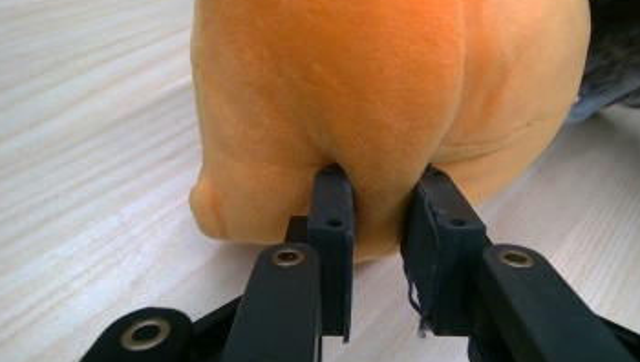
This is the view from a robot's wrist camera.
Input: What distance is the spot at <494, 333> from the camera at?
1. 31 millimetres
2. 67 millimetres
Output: 2
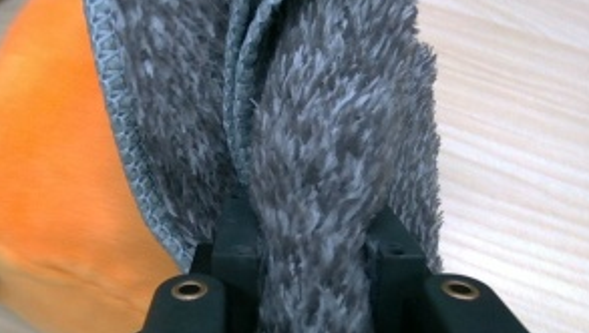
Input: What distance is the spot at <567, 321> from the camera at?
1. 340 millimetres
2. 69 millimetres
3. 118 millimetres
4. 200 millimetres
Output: 4
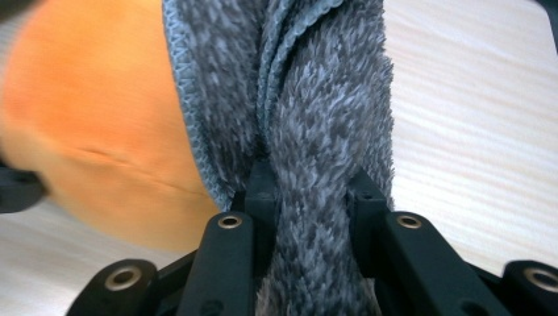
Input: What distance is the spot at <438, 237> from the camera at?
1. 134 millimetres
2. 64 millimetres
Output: 2
